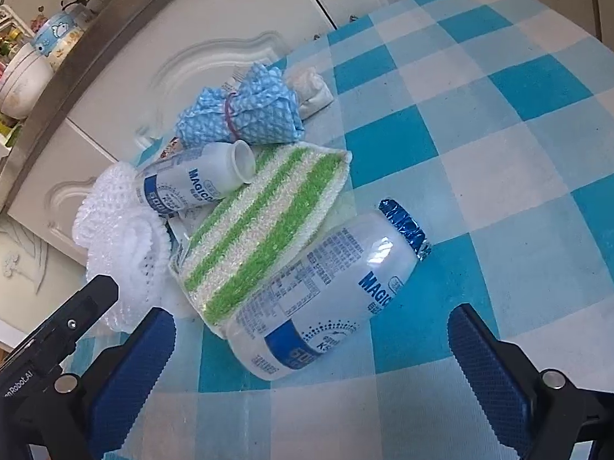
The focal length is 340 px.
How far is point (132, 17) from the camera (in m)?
0.32
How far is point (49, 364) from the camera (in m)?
0.11
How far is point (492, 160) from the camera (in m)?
0.17
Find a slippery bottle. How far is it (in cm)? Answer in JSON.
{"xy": [327, 291], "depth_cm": 13.1}
